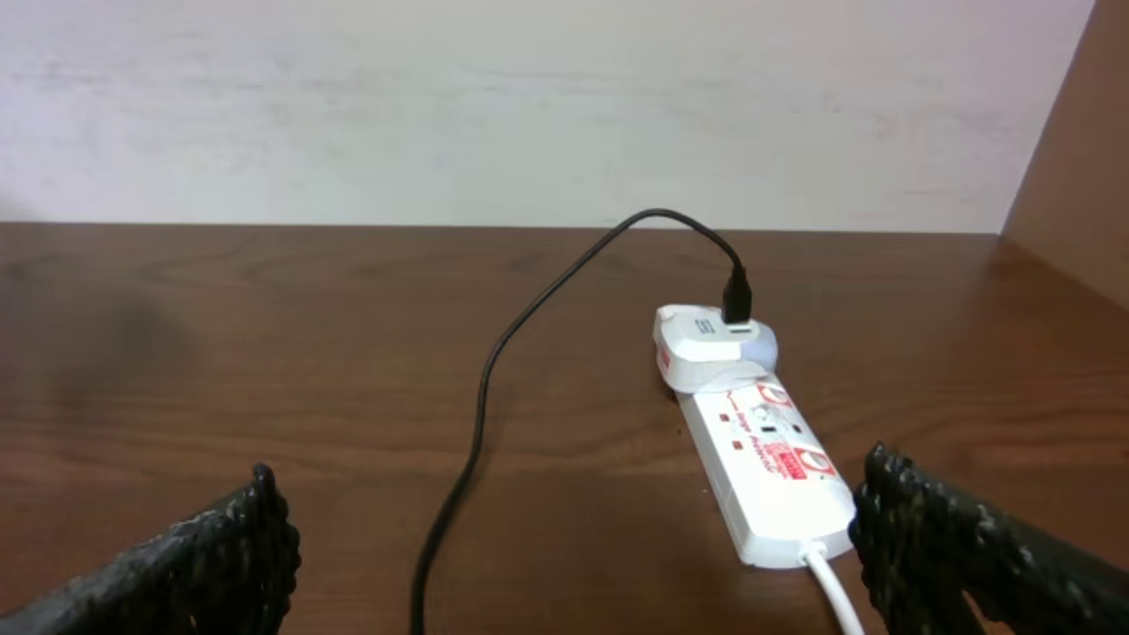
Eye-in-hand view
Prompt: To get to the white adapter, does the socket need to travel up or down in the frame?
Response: Up

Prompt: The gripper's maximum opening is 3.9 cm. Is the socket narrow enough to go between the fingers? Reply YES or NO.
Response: NO

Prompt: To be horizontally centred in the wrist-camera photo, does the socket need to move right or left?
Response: Left

